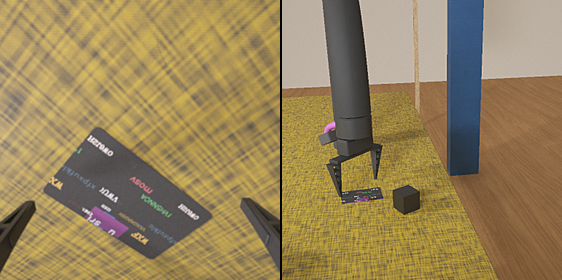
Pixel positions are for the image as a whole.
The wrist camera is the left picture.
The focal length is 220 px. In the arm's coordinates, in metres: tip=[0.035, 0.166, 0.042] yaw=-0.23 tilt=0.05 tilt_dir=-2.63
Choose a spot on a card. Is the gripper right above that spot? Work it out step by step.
Card: pixel (125, 196)
Going straight down, the gripper lands at: (137, 187)
Error right in the image: about -0.007 m
Error up in the image: about -0.007 m
Image right, in the arm's axes = (cos(yaw), sin(yaw)) = (cos(-0.23), sin(-0.23)) = (0.974, -0.228)
Image up, in the arm's axes = (-sin(yaw), cos(yaw)) = (0.228, 0.974)
Move = error right * image right + error up * image up = -0.007 * (0.974, -0.228) + (-0.007) * (0.228, 0.974) = (-0.008, -0.005) m
Target = tip + move = (0.035, 0.166) + (-0.008, -0.005) = (0.027, 0.161) m
Distance to move = sqrt((-0.008)^2 + (-0.005)^2) = 0.009 m
Lined up (within 0.02 m)? 0.009 < 0.02, so yes
